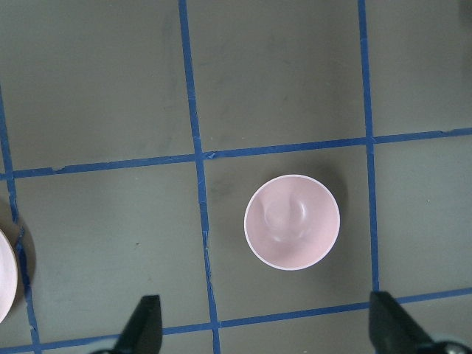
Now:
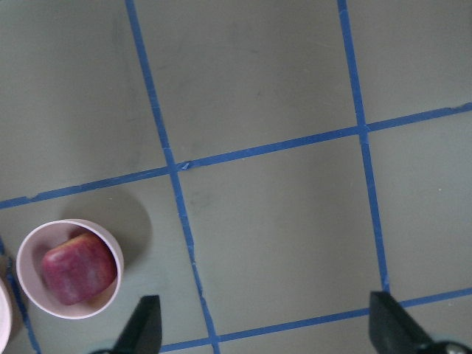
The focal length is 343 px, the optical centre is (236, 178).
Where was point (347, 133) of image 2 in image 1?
[357, 143]
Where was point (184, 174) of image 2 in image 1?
[209, 163]
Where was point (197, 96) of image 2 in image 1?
[231, 93]
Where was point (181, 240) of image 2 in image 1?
[197, 224]
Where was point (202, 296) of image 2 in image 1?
[209, 280]
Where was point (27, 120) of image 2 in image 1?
[67, 94]
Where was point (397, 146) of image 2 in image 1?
[397, 159]
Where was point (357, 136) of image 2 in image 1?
[364, 146]
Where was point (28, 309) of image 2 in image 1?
[32, 282]
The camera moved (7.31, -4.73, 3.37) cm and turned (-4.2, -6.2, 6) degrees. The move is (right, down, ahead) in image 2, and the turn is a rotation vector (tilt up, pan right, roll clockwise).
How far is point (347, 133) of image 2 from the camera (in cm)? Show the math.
In image 1: (357, 143)
Lens distortion: small
Without the rotation = (357, 143) rotated by (4.2, 6.2, -6) degrees = (396, 100)
Shift in x = 396 - 347 = 49 px
Pixels from centre = 396 - 236 = 160 px
Depth = (focal length * move right - pixels from centre * move ahead) / shift = (343 * 7.31 - 160 * 3.37) / 49 = (2507.33 - 539.2) / 49 = 1968.13 / 49 = 40.2 cm
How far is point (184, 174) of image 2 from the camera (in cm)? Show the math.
In image 1: (209, 163)
Lens distortion: small
Without the rotation = (209, 163) rotated by (4.2, 6.2, -6) degrees = (243, 139)
Shift in x = 243 - 184 = 59 px
Pixels from centre = 243 - 236 = 7 px
Depth = (focal length * move right - pixels from centre * move ahead) / shift = (343 * 7.31 - 7 * 3.37) / 59 = (2507.33 - 23.59) / 59 = 2483.74 / 59 = 42.1 cm
